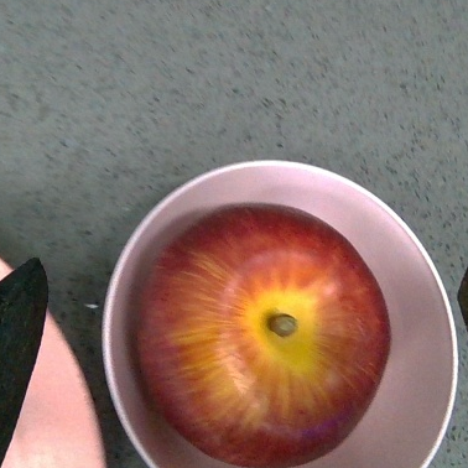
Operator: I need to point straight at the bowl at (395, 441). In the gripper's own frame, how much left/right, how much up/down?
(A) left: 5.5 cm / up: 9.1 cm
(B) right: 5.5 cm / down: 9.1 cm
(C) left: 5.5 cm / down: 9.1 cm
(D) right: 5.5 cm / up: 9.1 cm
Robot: B
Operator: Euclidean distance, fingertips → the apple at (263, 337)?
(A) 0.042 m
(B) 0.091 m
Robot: A
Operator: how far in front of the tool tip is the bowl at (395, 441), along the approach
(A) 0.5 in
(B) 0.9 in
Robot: B
